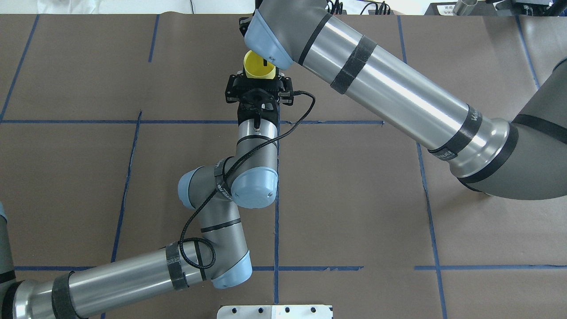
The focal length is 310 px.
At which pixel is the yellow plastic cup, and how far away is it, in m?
(254, 66), 0.636 m
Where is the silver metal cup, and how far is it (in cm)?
(462, 7), 107.6 cm
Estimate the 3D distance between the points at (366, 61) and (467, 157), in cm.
18.1
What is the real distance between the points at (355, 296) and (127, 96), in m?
0.842
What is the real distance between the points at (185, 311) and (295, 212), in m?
0.348
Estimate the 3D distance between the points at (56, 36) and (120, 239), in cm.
72.0
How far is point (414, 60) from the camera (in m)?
0.975
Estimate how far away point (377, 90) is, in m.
0.394
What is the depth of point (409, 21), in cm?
102.9
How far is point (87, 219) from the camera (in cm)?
79.2
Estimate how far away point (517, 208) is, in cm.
81.8
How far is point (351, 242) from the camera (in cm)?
78.4
